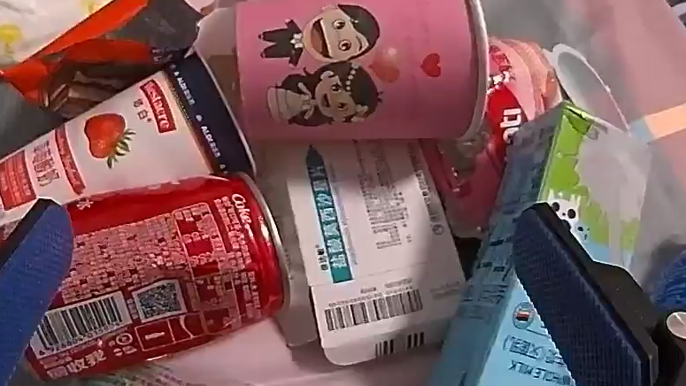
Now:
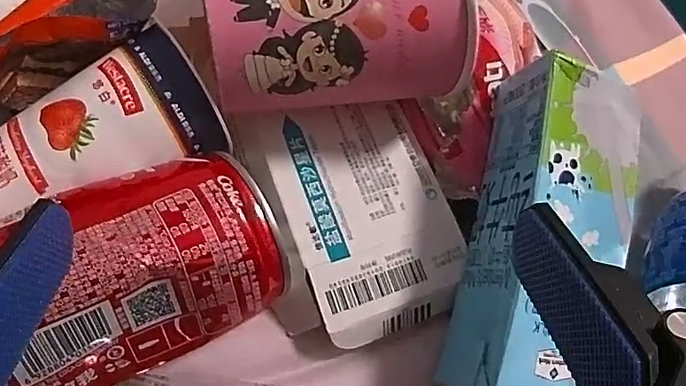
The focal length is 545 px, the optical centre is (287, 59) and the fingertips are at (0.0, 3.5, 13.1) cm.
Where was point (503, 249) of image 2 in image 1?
[493, 290]
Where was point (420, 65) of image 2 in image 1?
[431, 109]
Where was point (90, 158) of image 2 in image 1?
[125, 167]
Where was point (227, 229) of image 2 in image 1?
[234, 242]
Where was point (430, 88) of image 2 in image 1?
[442, 131]
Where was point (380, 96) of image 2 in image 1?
[394, 135]
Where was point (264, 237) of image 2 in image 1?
[267, 253]
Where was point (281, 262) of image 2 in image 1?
[281, 277]
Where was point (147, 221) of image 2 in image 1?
[164, 227]
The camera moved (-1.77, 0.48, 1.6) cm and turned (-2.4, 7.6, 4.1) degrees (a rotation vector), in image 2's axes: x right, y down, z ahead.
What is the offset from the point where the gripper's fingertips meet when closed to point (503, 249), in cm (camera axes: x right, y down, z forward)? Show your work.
Match in image 1: (493, 290)
Lens distortion: significant, but it mostly cancels in the depth
Without the rotation = (493, 290) rotated by (2.4, -7.6, -4.1) degrees = (425, 243)
Disparity in x = 425 − 503 = -78 px
Pixels from centre = 425 − 287 = 138 px
Depth = (focal length × move right − pixels from centre × move ahead) ÷ disparity = (545 × (-1.77) − 138 × 1.6) ÷ (-78) = (-964.65 − 220.8) ÷ (-78) = -1185.45 ÷ (-78) = 15.2 cm
Right of the camera ≈ 6.7 cm
Down from the camera ≈ 5.9 cm
From the fingertips = (right, down, depth) − fingertips = (6.7, 5.9, 15.2) − (0.0, 3.5, 13.1) = (6.7, 2.4, 2.1) cm
Between the fingers? no
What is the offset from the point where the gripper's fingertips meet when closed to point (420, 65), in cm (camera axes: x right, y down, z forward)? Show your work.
Match in image 1: (431, 109)
Lens distortion: small
Without the rotation = (431, 109) rotated by (2.4, -7.6, -4.1) degrees = (358, 77)
Disparity in x = 358 − 420 = -62 px
Pixels from centre = 358 − 287 = 71 px
Depth = (focal length × move right − pixels from centre × move ahead) ÷ disparity = (545 × (-1.77) − 71 × 1.6) ÷ (-62) = (-964.65 − 113.6) ÷ (-62) = -1078.25 ÷ (-62) = 17.4 cm
Right of the camera = (x − centre x) × depth ÷ focal length = (420 − 287) × 17.4 ÷ 545 = 4.2 cm
Down from the camera = (y − centre y) × depth ÷ focal length = (65 − 59) × 17.4 ÷ 545 = 0.2 cm
From the fingertips = (right, down, depth) − fingertips = (4.2, 0.2, 17.4) − (0.0, 3.5, 13.1) = (4.2, -3.3, 4.3) cm
Between the fingers? no
